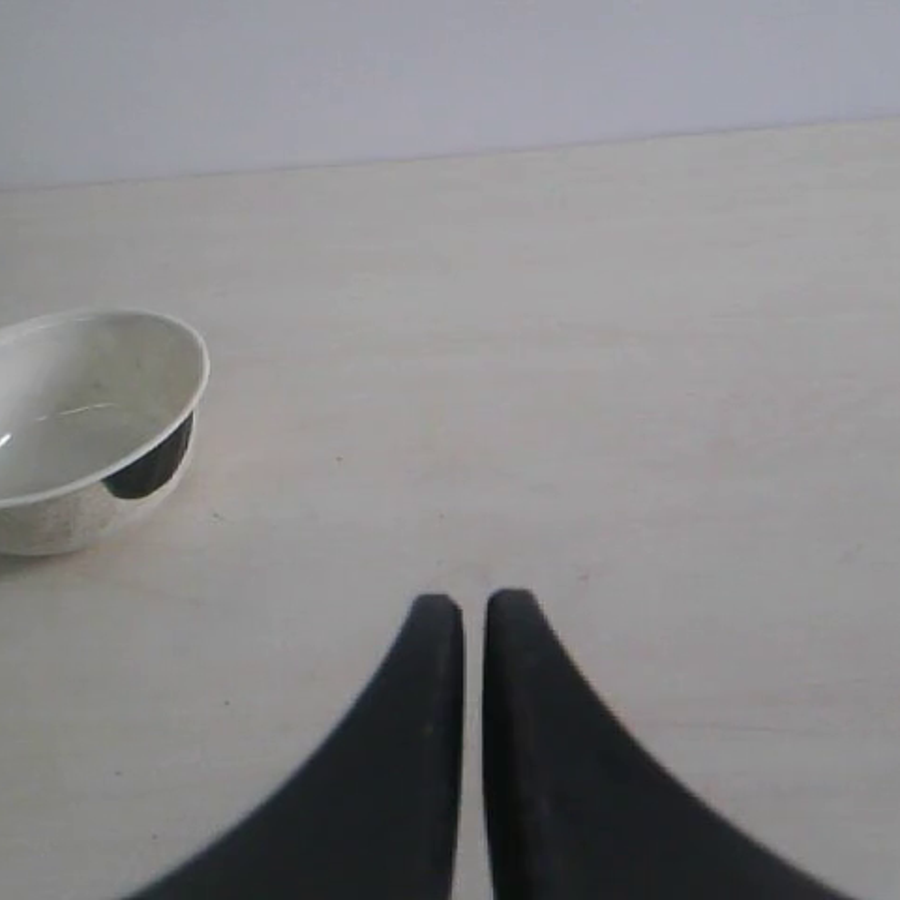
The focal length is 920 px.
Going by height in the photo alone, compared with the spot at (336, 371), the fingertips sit lower.
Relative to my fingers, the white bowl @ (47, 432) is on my left.
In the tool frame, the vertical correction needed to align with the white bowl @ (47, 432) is 0.08 m down.
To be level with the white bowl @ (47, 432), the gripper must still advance 0.28 m.
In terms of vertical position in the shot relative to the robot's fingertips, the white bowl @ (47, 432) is further up.
